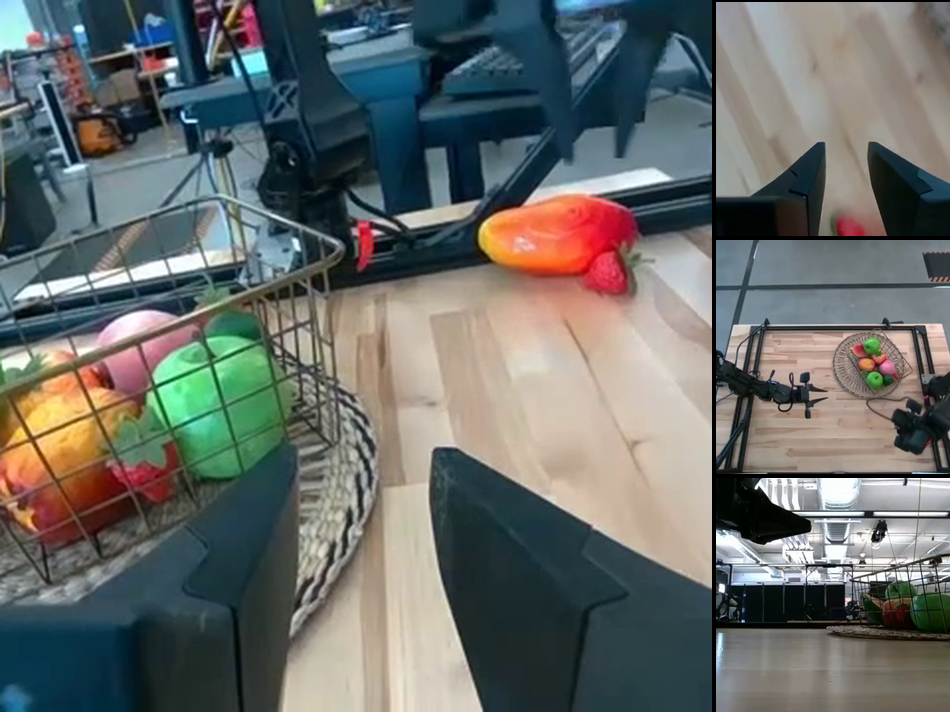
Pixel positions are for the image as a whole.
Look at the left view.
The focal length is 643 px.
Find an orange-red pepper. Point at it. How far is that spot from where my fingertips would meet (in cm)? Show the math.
Where the fingertips would meet: pixel (367, 475), depth ≈ 11.0 cm
Orange-red pepper: pixel (562, 234), depth ≈ 49.7 cm
Forward = object depth - fingertip depth = 49.7 - 11.0 = 38.7 cm
Right of the fingertips ≈ 18.8 cm
Down from the fingertips ≈ -11.9 cm
Straight-line distance = √(forward² + right² + down²) = √(38.7² + 18.8² + (-11.9)²) = 44.6 cm
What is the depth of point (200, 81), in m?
1.01
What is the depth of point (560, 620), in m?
0.06
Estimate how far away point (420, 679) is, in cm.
25.7
